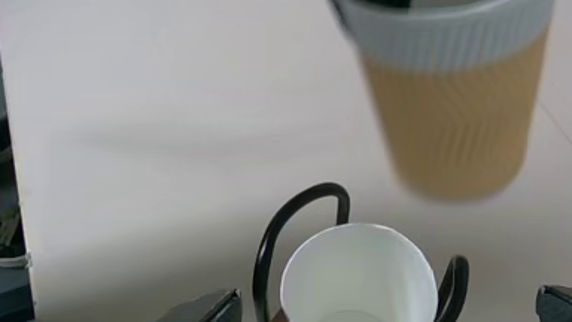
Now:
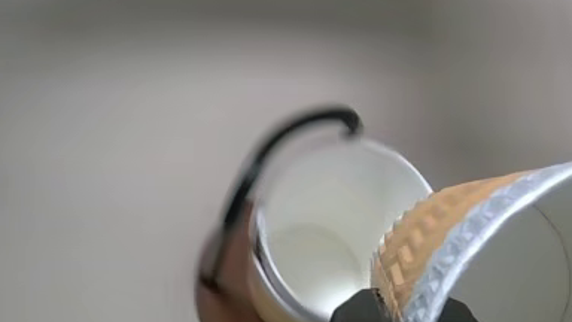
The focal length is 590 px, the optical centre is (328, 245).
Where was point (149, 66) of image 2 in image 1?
[183, 218]
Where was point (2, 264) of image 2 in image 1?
out of view
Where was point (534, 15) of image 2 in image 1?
hidden
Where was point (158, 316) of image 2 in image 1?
out of view
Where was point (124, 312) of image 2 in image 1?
out of view
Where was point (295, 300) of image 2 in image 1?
out of view
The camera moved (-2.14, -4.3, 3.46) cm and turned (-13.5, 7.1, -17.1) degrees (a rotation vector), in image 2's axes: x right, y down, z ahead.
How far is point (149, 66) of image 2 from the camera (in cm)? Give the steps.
In image 1: (183, 218)
Lens distortion: small
Without the rotation = (183, 218) rotated by (13.5, -7.1, 17.1) degrees = (132, 15)
Parallax in y = 15 - 66 = -51 px
Pixels from centre = 15 - 245 = -230 px
Depth = (focal length * move down - pixels from centre * move ahead) / parallax = (590 * (-4.3) - (-230) * 3.46) / (-51) = (-2537 - (-795.8)) / (-51) = -1741.2 / (-51) = 34.1 cm
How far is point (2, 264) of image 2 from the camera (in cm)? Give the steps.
In image 1: out of view, so can't triangulate
Depth ~ 29.8 cm
